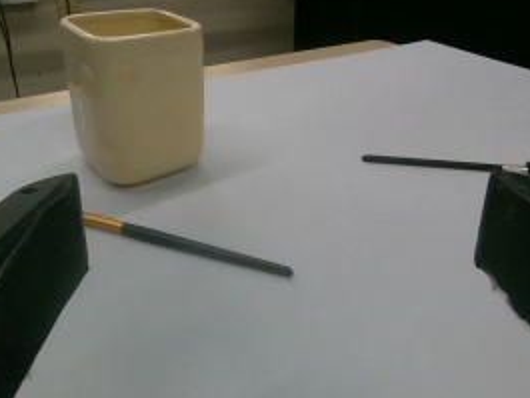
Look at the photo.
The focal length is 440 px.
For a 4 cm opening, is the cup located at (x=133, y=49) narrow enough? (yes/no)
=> no
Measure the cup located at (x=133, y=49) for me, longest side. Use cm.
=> 13.3
